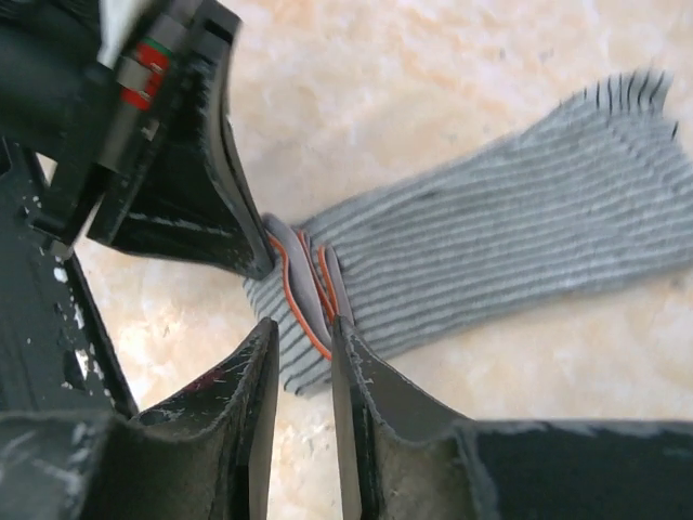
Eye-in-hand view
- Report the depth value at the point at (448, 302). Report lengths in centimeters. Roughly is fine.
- 23 centimeters.
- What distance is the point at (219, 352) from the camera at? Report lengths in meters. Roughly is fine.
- 0.25 meters.
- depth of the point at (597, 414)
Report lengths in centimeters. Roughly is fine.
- 22 centimeters.
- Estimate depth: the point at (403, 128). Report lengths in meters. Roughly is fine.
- 0.29 meters.
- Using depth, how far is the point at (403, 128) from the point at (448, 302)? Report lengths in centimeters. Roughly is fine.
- 12 centimeters.
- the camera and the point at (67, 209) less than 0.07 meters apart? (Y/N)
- N.
